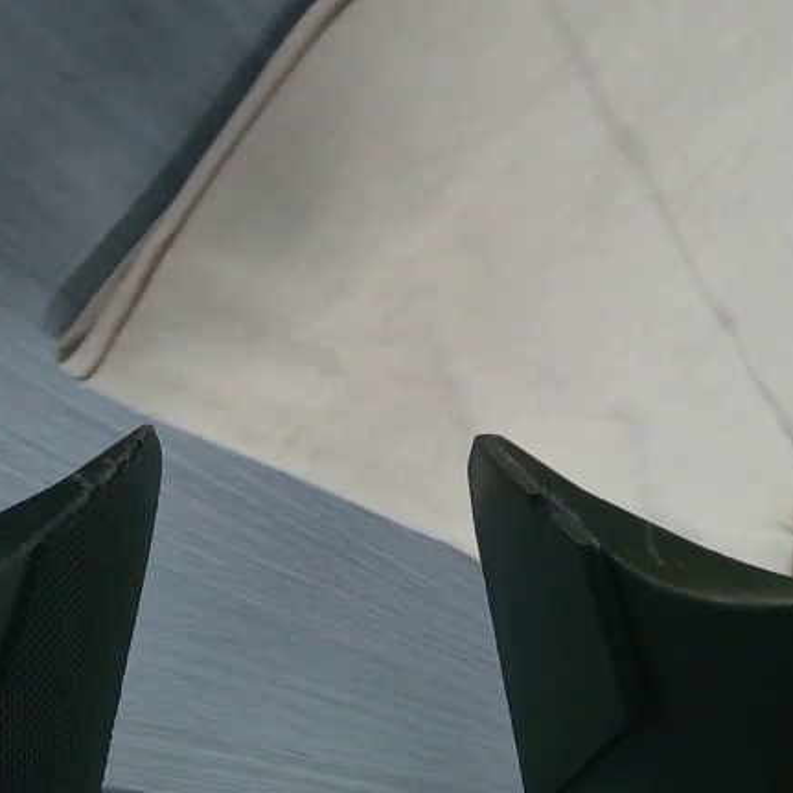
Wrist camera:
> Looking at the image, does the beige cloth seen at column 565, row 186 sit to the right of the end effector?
yes
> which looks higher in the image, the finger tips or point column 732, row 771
the finger tips
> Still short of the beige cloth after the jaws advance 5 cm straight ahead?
yes
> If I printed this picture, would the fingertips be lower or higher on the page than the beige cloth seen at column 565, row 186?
lower
